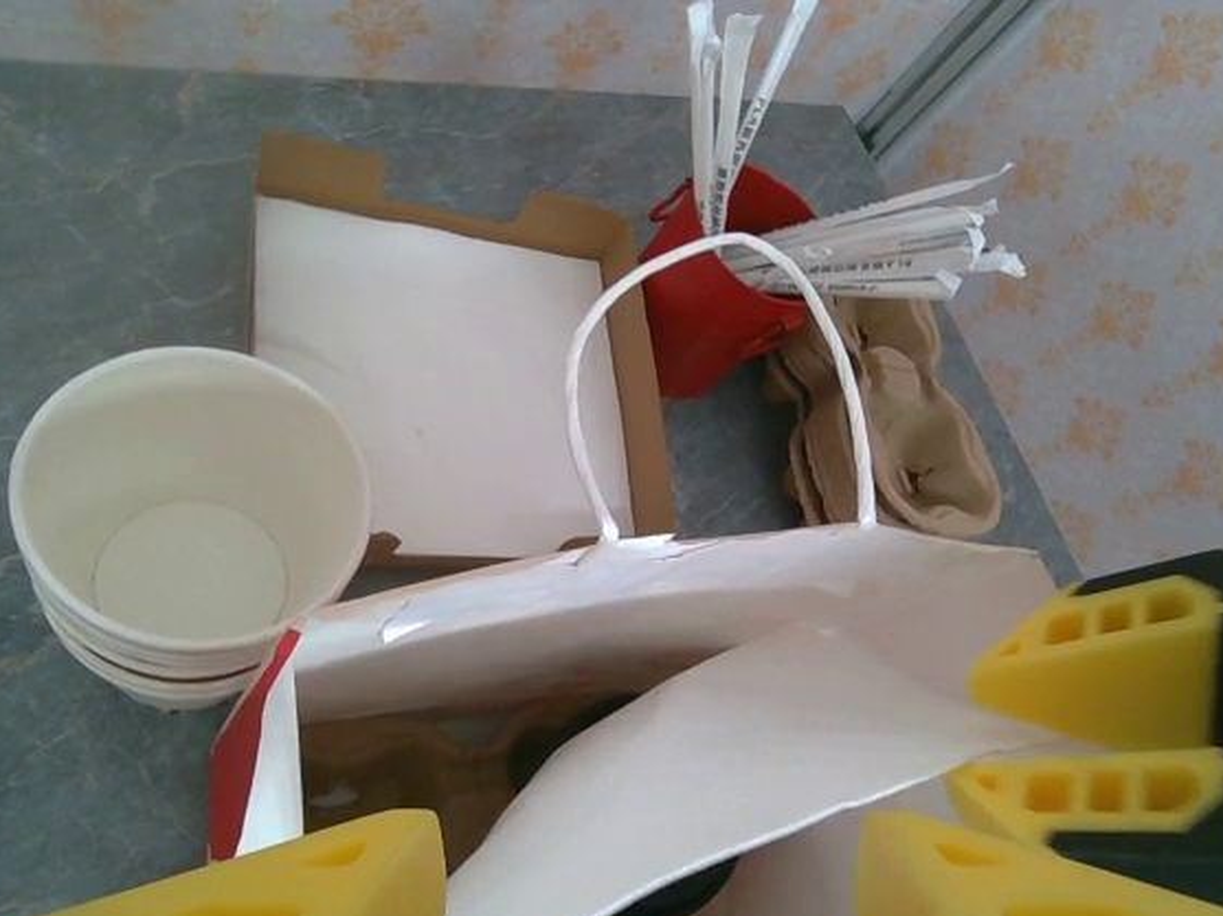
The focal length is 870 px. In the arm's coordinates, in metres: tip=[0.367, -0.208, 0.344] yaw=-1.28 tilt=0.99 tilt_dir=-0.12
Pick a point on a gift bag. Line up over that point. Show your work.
Gift bag: at (791, 660)
Going straight down, the gripper lands at: (254, 899)
Offset right in the picture ≈ 0.129 m
Offset up in the picture ≈ 0.070 m
Picture right, in the arm's axes = (cos(yaw), sin(yaw)) = (cos(-1.28), sin(-1.28)) = (0.287, -0.958)
Picture up, in the arm's axes = (-sin(yaw), cos(yaw)) = (0.958, 0.287)
Move = offset right × picture right + offset up × picture up = 0.129 × (0.287, -0.958) + 0.070 × (0.958, 0.287) = (0.104, -0.103) m
New position = tip + move = (0.367, -0.208) + (0.104, -0.103) = (0.471, -0.311) m
Length of the move = √(0.104² + (-0.103)²) = 0.146 m
Lined up already (within 0.02 m)? 0.146 ≥ 0.02, so no
